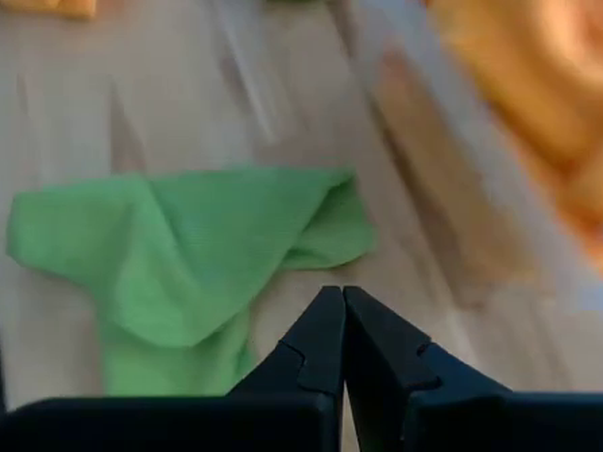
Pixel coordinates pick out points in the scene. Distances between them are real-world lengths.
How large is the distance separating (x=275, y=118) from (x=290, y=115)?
1.2 centimetres

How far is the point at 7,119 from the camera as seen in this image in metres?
0.363

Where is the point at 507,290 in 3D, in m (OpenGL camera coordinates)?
(0.146, -0.046, -0.307)

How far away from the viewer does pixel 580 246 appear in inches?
6.72

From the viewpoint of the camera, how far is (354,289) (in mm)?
101

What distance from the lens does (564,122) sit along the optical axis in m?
0.179

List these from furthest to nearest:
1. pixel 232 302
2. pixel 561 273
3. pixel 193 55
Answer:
pixel 193 55 > pixel 232 302 > pixel 561 273

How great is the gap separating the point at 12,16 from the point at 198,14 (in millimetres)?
169

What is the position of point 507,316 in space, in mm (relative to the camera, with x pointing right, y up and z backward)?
(144, -63, -302)

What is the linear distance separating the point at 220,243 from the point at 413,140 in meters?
0.148

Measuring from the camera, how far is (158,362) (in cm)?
28.0

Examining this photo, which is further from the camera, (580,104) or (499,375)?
(499,375)

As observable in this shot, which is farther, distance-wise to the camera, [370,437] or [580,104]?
[580,104]

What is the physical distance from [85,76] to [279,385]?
1.278 ft

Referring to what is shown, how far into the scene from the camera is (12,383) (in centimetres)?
30.3

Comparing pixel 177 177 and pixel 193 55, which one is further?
pixel 193 55

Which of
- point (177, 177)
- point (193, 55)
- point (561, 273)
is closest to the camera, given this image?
point (561, 273)

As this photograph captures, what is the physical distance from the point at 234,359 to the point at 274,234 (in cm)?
8.7

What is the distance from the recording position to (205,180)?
30.6cm

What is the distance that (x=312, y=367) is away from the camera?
6.5 centimetres

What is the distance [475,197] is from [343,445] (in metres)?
0.179

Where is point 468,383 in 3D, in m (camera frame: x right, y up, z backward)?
(0.023, -0.022, -0.061)

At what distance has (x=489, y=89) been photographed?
0.624ft
